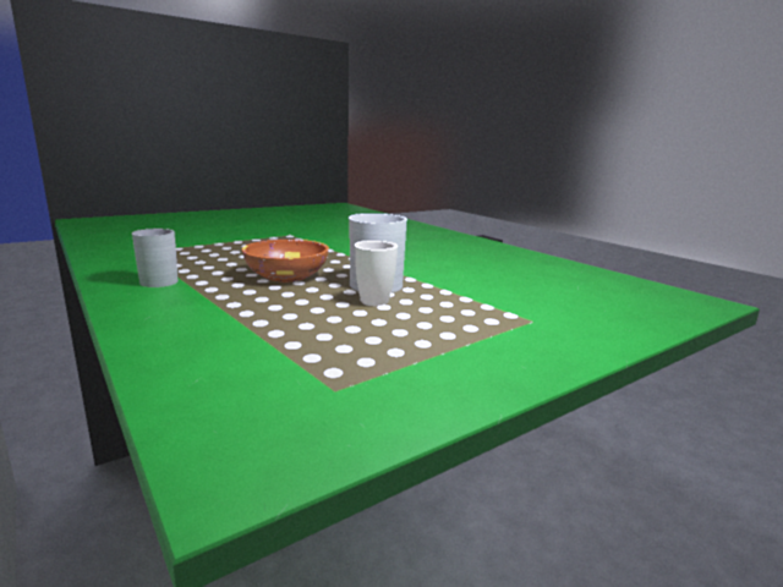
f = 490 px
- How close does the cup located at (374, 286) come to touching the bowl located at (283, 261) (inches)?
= 3.7
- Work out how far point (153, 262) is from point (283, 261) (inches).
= 7.9
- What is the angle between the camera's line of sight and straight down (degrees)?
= 72
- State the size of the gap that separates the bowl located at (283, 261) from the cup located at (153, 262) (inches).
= 4.1
